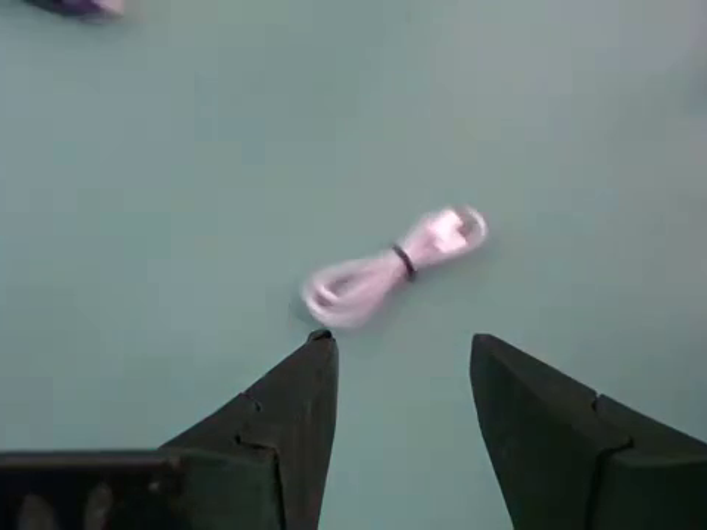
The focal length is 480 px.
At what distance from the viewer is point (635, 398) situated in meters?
0.285

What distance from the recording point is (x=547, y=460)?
0.071m

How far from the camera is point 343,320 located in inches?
8.79

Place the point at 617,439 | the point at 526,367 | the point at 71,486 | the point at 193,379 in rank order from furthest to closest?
the point at 193,379
the point at 526,367
the point at 617,439
the point at 71,486

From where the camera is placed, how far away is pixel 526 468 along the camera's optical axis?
3.07 inches

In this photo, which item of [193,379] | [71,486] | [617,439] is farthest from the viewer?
[193,379]

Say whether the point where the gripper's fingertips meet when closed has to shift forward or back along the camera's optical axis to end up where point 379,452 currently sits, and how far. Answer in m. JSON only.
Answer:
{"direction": "forward", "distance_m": 0.109}

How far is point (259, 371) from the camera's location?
0.679 ft

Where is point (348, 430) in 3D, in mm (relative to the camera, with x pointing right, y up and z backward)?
(-2, -76, -217)

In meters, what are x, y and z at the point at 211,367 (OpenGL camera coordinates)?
(-0.059, -0.042, -0.197)

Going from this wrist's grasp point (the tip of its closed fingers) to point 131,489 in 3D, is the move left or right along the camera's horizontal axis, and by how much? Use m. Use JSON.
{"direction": "left", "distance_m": 0.029}

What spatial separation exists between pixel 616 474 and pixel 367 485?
0.174m

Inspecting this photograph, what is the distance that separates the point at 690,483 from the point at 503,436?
0.145 ft

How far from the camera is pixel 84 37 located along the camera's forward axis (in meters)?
0.213

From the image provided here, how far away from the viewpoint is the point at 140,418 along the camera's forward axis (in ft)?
0.598

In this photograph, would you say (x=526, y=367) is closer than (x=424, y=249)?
Yes

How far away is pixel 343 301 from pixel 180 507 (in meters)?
0.184

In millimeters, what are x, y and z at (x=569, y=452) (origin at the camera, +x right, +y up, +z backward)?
(30, -26, -65)

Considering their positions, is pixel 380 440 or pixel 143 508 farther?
pixel 380 440

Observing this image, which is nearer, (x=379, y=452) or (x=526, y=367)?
(x=526, y=367)

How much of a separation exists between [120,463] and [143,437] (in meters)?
0.172

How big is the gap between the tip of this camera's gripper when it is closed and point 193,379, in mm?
117

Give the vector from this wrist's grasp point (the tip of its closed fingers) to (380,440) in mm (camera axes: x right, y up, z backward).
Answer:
(0, -61, -111)

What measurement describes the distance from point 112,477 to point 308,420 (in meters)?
0.040

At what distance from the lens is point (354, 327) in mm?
230

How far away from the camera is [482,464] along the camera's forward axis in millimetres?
239

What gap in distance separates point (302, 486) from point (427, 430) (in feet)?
0.572
